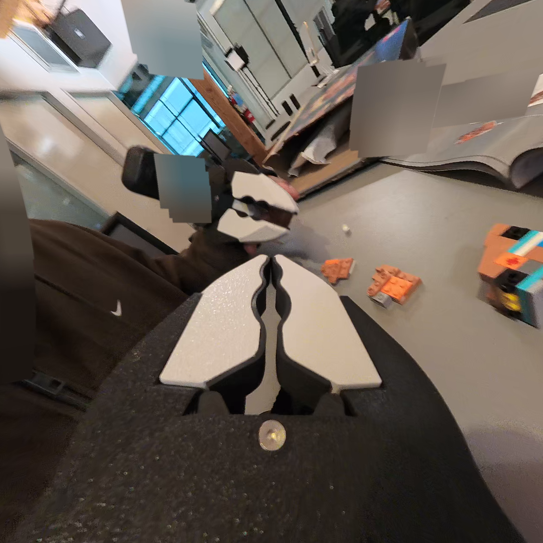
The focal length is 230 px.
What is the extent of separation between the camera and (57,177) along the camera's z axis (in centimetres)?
206.4

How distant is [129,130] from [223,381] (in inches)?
170.60

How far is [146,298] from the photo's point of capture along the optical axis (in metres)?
0.329

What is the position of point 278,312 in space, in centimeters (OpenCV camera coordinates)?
(0.3, 1.9, 10.9)

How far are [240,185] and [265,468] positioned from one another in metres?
0.234

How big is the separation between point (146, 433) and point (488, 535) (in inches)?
2.68

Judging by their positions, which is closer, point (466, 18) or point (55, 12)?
point (466, 18)

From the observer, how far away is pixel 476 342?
13.3cm

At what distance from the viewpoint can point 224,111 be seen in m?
2.473

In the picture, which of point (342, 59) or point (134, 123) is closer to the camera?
point (342, 59)

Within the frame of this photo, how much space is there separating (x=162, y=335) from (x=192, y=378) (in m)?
0.021

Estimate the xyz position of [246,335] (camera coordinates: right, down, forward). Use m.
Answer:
(-0.008, 0.022, 0.078)

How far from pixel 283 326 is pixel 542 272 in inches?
4.84

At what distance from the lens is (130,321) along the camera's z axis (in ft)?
0.929

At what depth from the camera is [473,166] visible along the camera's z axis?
0.192 metres

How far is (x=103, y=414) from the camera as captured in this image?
0.056 metres

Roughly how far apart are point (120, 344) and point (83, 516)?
25.9cm

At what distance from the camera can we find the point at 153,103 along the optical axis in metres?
4.550

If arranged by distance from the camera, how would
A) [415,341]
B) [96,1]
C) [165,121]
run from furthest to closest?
[165,121]
[96,1]
[415,341]

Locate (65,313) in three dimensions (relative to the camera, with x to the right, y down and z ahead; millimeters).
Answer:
(-209, 43, 237)

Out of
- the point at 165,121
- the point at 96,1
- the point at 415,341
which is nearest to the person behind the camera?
the point at 415,341

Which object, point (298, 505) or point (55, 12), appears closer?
point (298, 505)

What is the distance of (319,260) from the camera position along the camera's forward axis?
279 mm
